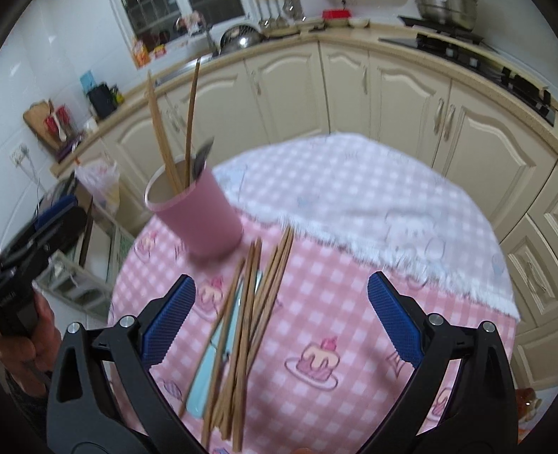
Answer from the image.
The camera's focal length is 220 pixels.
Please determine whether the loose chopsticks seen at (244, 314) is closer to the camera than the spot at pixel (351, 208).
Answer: Yes.
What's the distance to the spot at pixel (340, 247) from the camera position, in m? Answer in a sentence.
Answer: From the lens, the spot at pixel (340, 247) is about 0.239 m away.
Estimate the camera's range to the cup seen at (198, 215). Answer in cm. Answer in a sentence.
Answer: The estimated depth of the cup seen at (198, 215) from the camera is 21.1 cm.
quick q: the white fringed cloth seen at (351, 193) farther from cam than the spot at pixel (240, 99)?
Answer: No.
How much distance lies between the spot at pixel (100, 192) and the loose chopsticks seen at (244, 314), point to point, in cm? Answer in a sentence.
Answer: The segment joining the spot at pixel (100, 192) and the loose chopsticks seen at (244, 314) has a length of 116.9 cm.
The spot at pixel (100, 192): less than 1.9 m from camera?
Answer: Yes.
